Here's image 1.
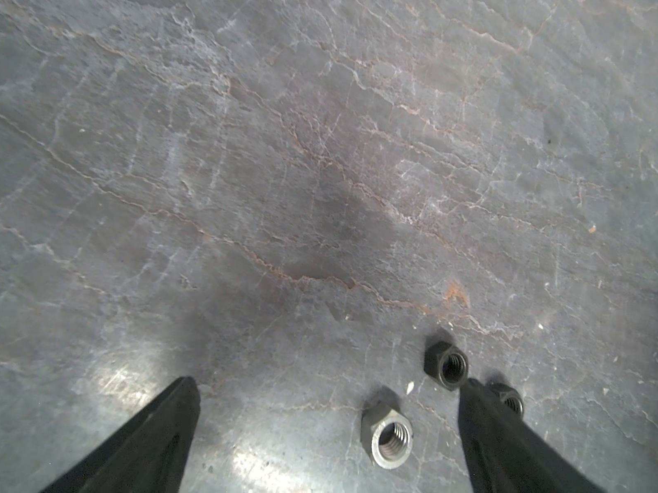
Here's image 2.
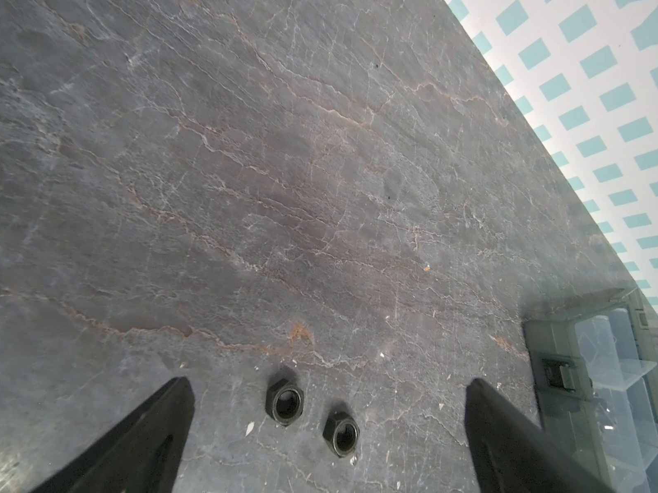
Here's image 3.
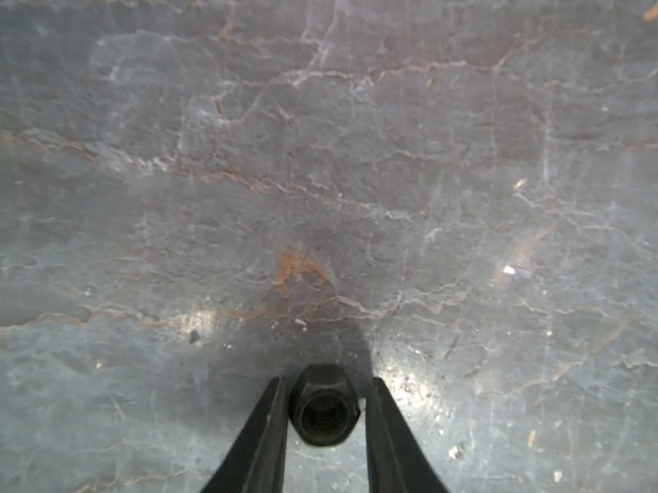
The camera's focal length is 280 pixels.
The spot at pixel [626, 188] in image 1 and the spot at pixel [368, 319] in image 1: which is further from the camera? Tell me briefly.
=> The spot at pixel [626, 188] in image 1.
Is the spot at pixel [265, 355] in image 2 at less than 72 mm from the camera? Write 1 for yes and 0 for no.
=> 0
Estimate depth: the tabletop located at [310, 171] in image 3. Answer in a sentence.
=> It's about 87 mm away.
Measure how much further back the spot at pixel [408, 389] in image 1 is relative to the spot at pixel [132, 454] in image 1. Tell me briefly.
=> Estimated 87 mm.
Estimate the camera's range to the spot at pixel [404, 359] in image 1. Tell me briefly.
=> About 159 mm.
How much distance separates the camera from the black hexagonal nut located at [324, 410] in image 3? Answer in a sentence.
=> That's 94 mm.
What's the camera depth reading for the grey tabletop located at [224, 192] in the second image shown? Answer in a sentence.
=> The grey tabletop located at [224, 192] in the second image shown sits about 181 mm away.
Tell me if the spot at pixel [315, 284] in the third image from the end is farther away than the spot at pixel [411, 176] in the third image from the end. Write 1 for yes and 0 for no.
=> 0
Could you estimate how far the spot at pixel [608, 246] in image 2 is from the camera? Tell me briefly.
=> Around 515 mm.
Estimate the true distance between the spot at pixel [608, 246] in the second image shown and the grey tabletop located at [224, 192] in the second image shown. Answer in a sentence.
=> My estimate is 674 mm.
